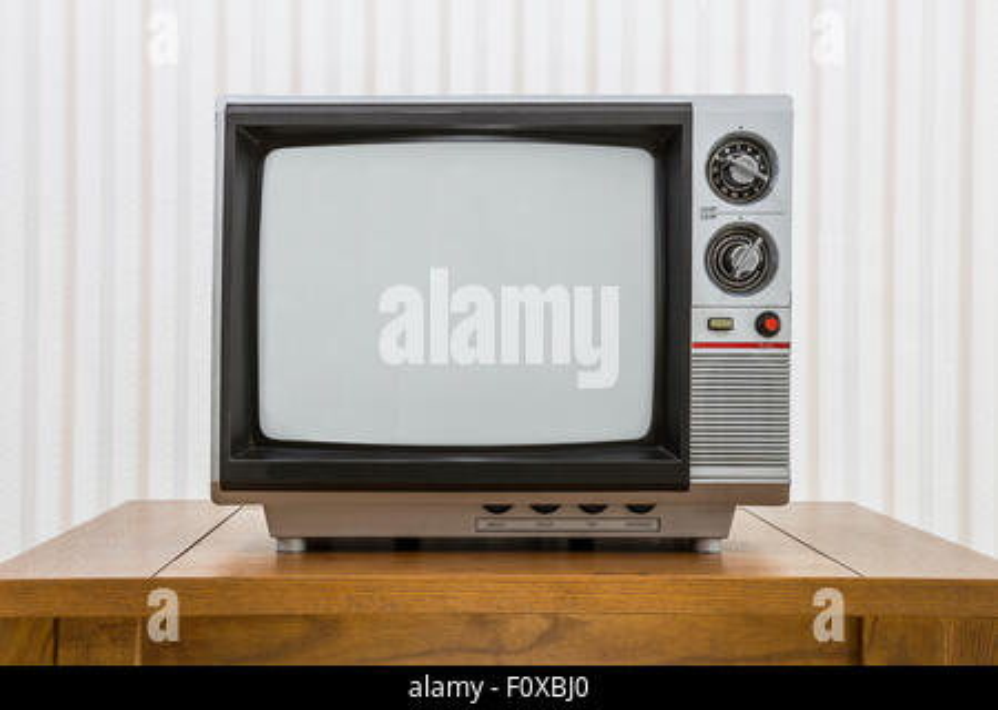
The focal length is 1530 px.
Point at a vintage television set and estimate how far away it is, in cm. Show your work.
Pixel: (502, 313)
Endpoints: (218, 322), (786, 309)
Span in the image = √((786 − 218)² + (322 − 309)²) = 568 px
Actual span ≈ 39.6 cm
Distance from the camera = focal length × actual span ÷ span in the image = 1530 × 39.6 ÷ 568 = 106.7 cm
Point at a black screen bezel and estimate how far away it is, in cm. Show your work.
Pixel: (451, 462)
Endpoints: (216, 316), (686, 293)
Span in the image = √((686 − 216)² + (316 − 293)²) = 471 px
Actual span ≈ 32.7 cm
Distance from the camera = focal length × actual span ÷ span in the image = 1530 × 32.7 ÷ 471 = 106.2 cm
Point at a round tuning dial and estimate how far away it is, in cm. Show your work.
Pixel: (741, 258)
Endpoints: (739, 293), (744, 222)
Span in the image = √((744 − 739)² + (293 − 222)²) = 71 px
Actual span ≈ 4.9 cm
Distance from the camera = focal length × actual span ÷ span in the image = 1530 × 4.9 ÷ 71 = 105.6 cm
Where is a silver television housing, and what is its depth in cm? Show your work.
Pixel: (717, 380)
Endpoints: (278, 549), (788, 291)
Span in the image = √((788 − 278)² + (549 − 291)²) = 572 px
Actual span ≈ 39.6 cm
Distance from the camera = focal length × actual span ÷ span in the image = 1530 × 39.6 ÷ 572 = 105.9 cm
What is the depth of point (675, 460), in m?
1.05
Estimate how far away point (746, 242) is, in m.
1.06
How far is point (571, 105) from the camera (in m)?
1.06
